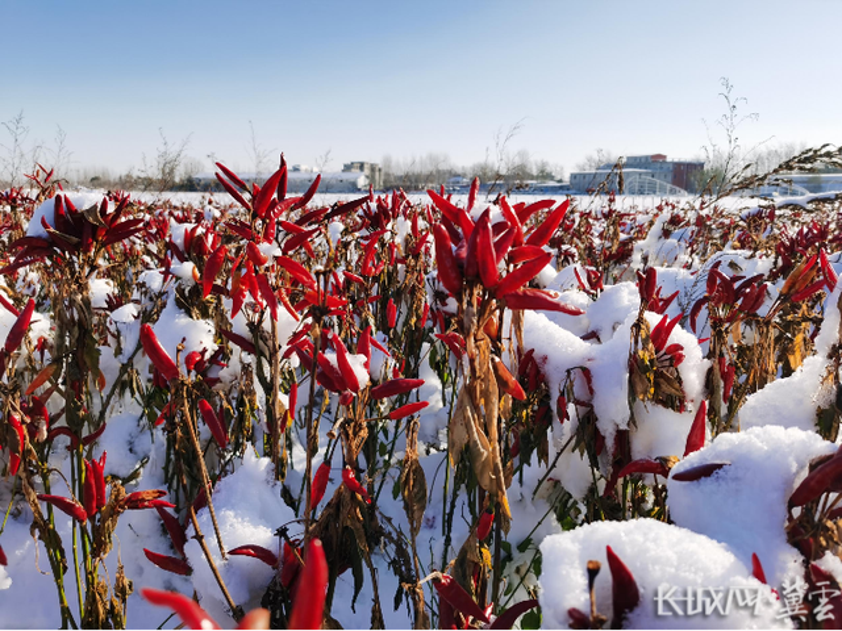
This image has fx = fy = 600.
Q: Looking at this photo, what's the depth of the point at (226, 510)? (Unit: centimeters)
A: Approximately 62.2 cm
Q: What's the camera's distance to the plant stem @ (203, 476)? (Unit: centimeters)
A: Approximately 50.5 cm
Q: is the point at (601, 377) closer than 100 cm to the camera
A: Yes
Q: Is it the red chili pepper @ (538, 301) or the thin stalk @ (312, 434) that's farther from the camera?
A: The thin stalk
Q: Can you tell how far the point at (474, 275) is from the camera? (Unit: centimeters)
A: Approximately 39.8 cm
